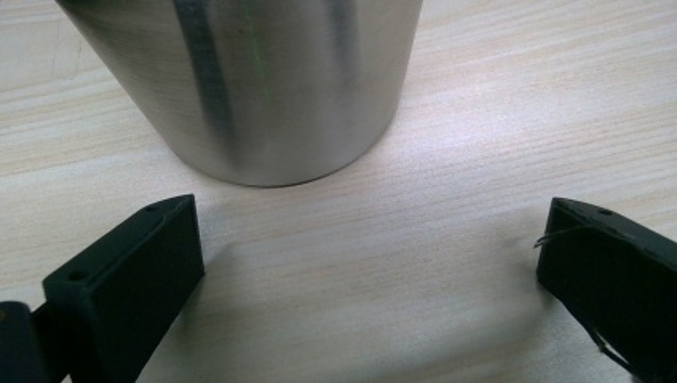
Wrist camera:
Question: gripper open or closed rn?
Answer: Open

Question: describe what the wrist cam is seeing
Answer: A brushed silver container with tapered sides stands on a pale wood-grain surface, with its top cut off by the frame. Two black gripper fingers come in from the lower left and lower right, with nothing between their tips. A thin dark strand hangs off the right finger.

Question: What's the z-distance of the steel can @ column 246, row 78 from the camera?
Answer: 0.073 m

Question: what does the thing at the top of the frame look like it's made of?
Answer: Metal, probably stainless steel

